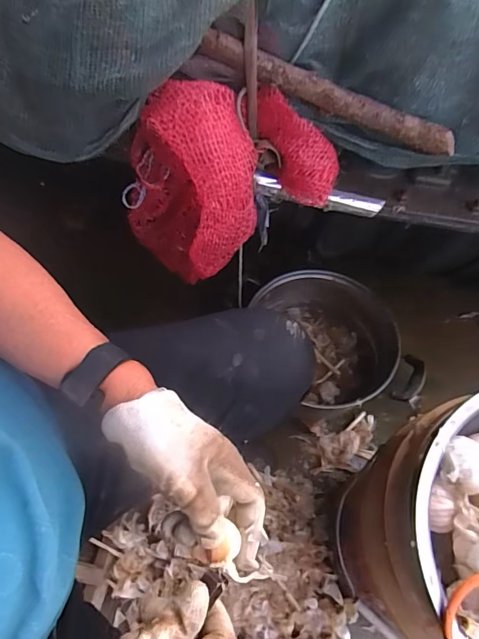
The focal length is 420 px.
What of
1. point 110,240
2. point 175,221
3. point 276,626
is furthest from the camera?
point 110,240

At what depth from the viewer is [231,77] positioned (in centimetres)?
44.5

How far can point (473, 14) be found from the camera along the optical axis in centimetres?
40.0

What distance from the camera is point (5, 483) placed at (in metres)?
0.290

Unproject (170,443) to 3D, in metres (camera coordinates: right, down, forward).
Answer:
(-0.050, 0.090, 0.293)

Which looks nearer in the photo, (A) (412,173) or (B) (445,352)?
(A) (412,173)

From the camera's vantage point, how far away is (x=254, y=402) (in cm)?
42.1

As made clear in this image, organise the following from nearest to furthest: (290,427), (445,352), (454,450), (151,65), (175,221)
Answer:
(151,65) < (454,450) < (175,221) < (290,427) < (445,352)

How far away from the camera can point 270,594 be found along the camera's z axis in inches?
25.88

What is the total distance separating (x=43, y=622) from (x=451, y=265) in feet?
2.345

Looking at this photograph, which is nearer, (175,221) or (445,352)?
(175,221)

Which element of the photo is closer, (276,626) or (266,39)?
(266,39)

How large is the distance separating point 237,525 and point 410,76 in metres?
0.434

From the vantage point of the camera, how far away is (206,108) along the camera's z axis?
0.405 m

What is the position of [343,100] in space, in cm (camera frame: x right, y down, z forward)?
(10.1, -21.4, 44.1)

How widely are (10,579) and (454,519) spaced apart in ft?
1.337

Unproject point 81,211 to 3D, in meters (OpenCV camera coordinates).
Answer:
(-0.412, -0.276, 1.099)

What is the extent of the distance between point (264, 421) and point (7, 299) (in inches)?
10.35

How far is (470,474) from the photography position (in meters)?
0.426

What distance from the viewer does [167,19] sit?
15.28 inches

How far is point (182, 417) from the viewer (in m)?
0.307

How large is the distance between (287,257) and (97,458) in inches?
28.91

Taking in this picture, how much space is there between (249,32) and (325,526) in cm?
70.4
